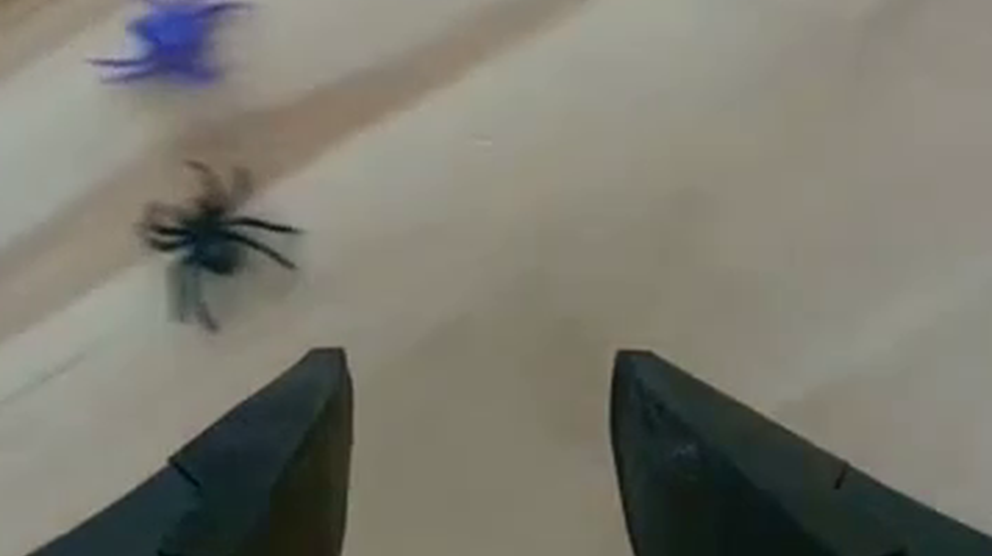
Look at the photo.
Query: If air were blown at the tiny black spider at <195, 229> from the outside inward toward the photo's middle, which way would the tiny black spider at <195, 229> be pushed, right or left?
Result: right
Query: Of the right or left border of the picture, which does the tiny black spider at <195, 229> sit nearer to?
Result: left
Query: When the purple spider at <176, 23> is dragged toward the photo's centre, which side of it trails, right or left?
Result: left
Query: Would a rule saying the gripper must be to the left of the purple spider at <176, 23>, in the camera's view, be satisfied?
Result: no
Query: Pulling a blind down over this picture from the top, which disappears first: the tiny black spider at <195, 229> or the purple spider at <176, 23>?
Result: the purple spider
